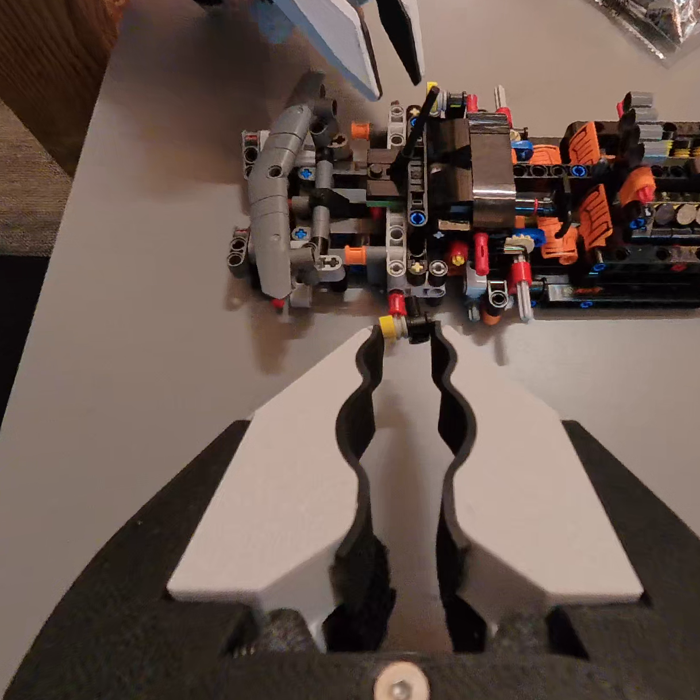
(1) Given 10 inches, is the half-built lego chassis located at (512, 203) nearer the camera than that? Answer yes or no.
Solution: Yes.
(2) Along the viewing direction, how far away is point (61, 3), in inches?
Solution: 19.5 inches.
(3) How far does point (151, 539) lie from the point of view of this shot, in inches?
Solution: 2.9 inches.
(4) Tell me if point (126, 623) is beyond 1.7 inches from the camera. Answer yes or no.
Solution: Yes.
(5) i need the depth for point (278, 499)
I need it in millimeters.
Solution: 77 millimeters.
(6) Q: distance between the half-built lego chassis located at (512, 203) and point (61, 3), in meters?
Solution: 0.535 meters.
